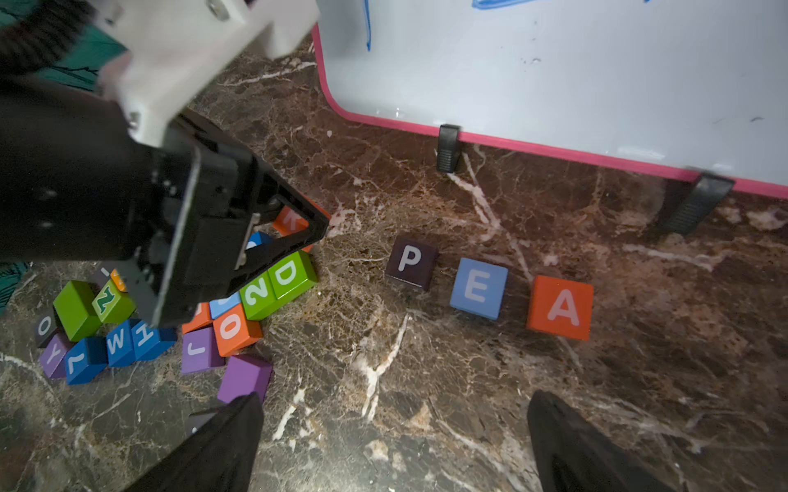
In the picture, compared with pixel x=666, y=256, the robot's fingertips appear lower.
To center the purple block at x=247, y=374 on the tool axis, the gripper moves 0.106m left and 0.079m down.
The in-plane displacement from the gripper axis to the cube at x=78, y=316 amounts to 0.314m left and 0.088m down.
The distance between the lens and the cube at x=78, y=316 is 0.276m.
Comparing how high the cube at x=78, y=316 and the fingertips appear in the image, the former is higher.
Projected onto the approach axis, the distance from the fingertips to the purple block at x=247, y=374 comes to 0.082m.
